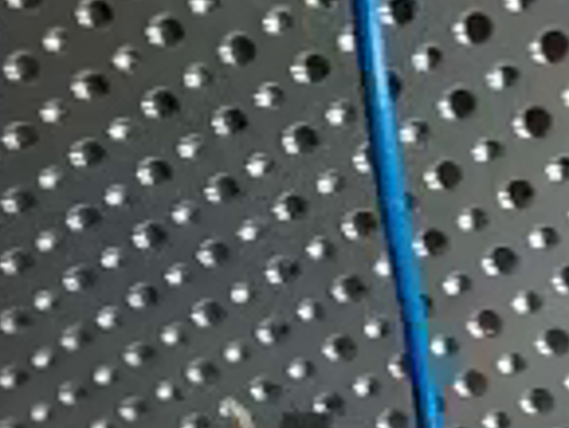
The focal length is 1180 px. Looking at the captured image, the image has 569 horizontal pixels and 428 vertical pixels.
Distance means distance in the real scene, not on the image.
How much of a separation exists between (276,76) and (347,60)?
2.0 centimetres

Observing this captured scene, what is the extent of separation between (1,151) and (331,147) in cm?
9.8

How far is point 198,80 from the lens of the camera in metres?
0.331

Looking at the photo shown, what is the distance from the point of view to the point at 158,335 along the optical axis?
362 millimetres

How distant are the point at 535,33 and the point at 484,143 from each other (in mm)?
33

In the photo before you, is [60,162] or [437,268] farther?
[60,162]

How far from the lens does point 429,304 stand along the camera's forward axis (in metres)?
0.335

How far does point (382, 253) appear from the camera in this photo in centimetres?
32.9

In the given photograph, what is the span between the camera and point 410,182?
31.9cm

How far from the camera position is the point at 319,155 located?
32.4 centimetres

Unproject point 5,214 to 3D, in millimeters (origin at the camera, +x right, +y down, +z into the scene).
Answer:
(-81, 1, 363)

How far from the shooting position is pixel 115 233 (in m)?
0.353

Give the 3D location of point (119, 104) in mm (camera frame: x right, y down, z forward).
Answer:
(-44, -30, 338)

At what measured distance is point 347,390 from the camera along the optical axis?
34.8 centimetres

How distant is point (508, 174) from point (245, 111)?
0.073 m

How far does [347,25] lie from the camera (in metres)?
0.309

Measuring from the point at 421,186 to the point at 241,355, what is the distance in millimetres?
81

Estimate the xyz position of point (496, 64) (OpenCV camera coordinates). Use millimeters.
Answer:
(54, -38, 301)

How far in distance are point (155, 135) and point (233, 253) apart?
3.9cm
